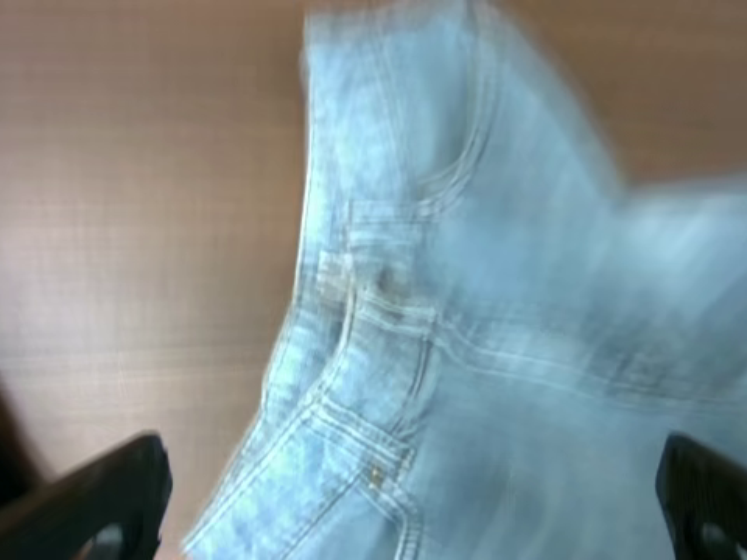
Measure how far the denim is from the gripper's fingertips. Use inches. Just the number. 8.2
